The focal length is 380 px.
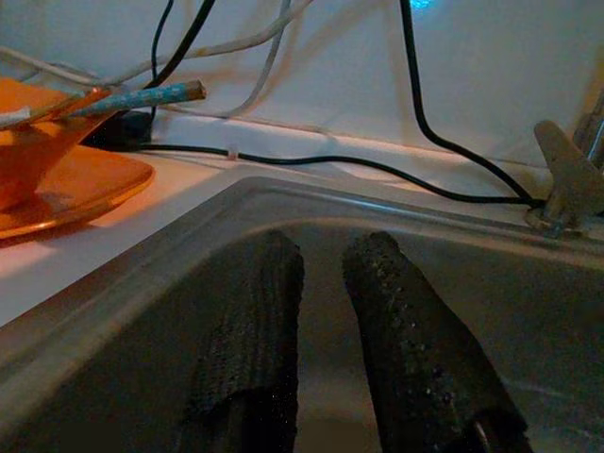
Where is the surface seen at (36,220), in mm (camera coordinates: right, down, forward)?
(-146, -1, 208)

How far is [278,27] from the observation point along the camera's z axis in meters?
0.305

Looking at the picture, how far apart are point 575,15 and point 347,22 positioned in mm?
174

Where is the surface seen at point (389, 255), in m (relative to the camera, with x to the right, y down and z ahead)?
(0.020, 0.007, 0.084)

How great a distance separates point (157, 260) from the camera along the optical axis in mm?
204

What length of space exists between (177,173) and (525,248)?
0.945 feet

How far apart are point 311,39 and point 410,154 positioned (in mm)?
139

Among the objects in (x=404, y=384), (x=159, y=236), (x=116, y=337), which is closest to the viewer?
(x=404, y=384)

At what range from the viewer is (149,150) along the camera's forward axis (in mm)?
392

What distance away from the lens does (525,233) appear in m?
0.288

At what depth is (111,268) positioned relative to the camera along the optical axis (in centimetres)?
19.0

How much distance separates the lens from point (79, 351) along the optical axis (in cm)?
14.6

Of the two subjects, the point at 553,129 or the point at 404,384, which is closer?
the point at 404,384

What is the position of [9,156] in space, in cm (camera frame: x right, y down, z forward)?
(-14.6, -3.3, 18.9)

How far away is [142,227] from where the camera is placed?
0.785 feet

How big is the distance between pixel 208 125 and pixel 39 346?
0.980 ft

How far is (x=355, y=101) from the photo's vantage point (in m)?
0.357

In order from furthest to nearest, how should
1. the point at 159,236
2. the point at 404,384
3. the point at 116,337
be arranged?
the point at 159,236, the point at 116,337, the point at 404,384

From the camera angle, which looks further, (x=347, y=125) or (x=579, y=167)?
(x=347, y=125)

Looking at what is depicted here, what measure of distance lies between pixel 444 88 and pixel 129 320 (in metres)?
0.303

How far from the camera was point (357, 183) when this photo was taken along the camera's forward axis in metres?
0.356

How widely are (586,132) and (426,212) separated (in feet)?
0.422
